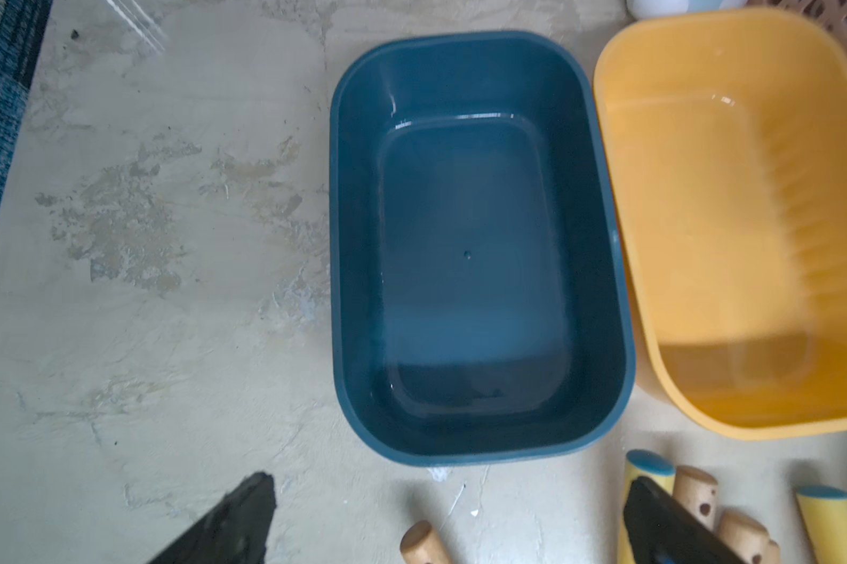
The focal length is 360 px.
the yellow box at x=789, y=313 left/right of gripper	Right
sideways alignment to the dark blue bin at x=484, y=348	Right: 1.8 cm
remaining TCP advance to the yellow box at x=789, y=313	15.7 cm
